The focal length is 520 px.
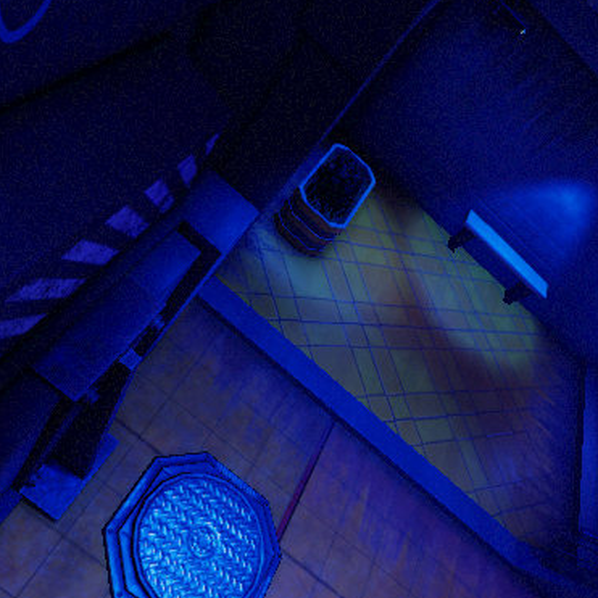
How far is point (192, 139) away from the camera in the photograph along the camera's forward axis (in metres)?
3.30

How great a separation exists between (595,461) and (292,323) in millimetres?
7403

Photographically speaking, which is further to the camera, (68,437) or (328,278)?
(328,278)

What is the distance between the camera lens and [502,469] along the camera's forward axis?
9.32 metres

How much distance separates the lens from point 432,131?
456 inches

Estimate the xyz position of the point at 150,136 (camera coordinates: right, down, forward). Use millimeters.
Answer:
(-835, -873, 2935)

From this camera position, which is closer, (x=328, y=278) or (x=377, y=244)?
(x=328, y=278)

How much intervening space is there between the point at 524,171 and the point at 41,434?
10.6m

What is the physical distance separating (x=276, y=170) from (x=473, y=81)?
6.44 m

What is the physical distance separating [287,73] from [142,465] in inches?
175

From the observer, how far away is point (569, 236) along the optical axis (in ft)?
38.6

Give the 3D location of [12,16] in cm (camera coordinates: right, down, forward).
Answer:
(-97, -93, 179)

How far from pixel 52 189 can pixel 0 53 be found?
1.95 ft

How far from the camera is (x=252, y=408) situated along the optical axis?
23.0 ft

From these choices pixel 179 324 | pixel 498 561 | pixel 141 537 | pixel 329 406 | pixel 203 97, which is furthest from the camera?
pixel 498 561

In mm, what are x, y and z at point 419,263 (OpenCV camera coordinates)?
(2425, -632, 11300)

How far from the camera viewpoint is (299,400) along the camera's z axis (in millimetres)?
7567

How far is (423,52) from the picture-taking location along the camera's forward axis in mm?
10905

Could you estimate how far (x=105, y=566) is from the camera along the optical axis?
483 centimetres

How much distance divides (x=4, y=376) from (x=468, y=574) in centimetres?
754

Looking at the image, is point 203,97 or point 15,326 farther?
point 203,97

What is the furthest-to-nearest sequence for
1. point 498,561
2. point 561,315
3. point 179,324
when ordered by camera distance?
point 561,315 → point 498,561 → point 179,324

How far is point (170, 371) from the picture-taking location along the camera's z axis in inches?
258
